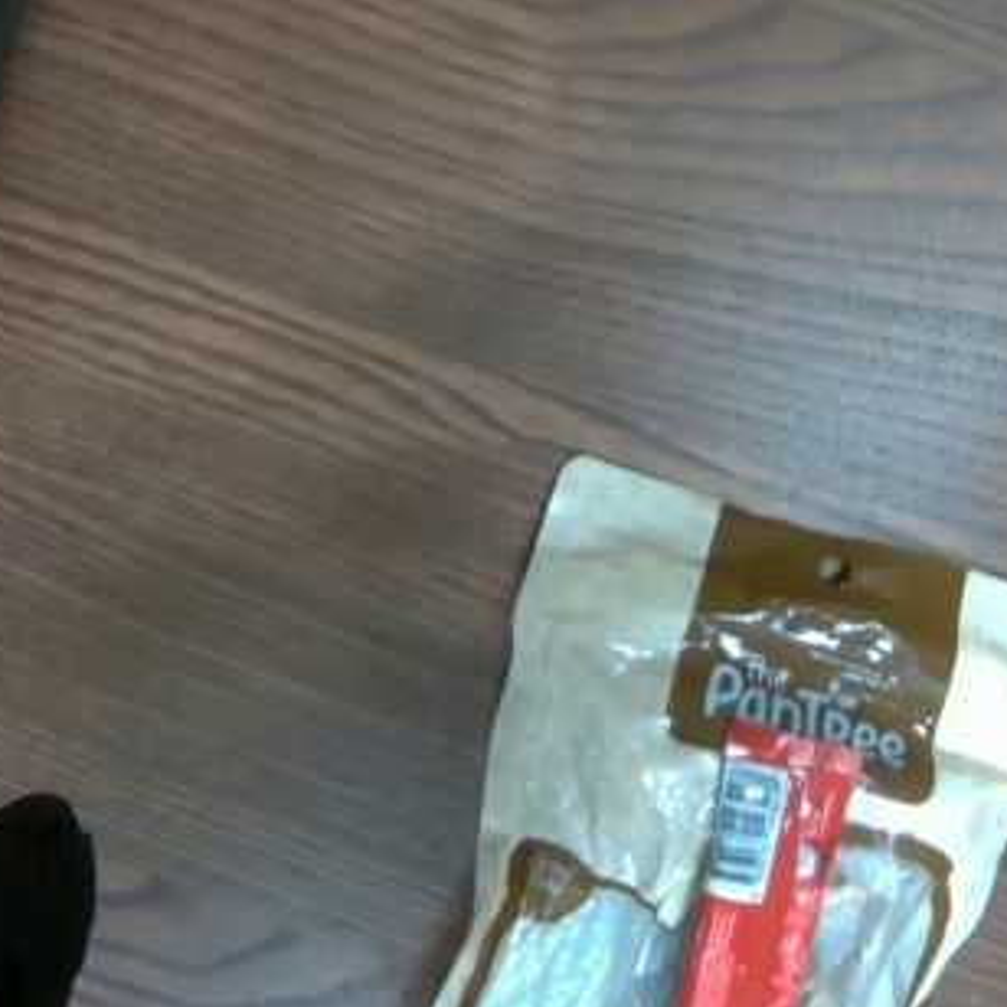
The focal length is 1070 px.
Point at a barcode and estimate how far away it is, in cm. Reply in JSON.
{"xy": [756, 786], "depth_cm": 25.8}
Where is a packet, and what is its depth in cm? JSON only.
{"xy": [707, 616], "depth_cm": 27.0}
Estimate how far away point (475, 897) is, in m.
0.291
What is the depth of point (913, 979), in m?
0.281
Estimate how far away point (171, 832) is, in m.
0.292
